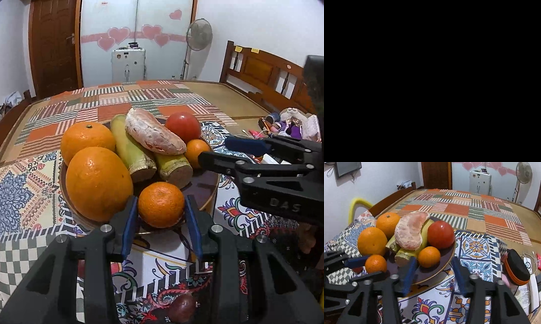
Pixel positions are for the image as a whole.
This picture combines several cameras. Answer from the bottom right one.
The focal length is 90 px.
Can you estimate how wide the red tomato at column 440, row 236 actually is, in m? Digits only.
0.046

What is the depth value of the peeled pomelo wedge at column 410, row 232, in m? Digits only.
0.144

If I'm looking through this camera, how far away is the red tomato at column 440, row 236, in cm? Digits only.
14.8

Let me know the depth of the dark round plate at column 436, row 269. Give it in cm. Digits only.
13.2

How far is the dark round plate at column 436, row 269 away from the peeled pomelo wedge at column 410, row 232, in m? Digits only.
0.068

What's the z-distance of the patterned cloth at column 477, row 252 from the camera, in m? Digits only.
0.174

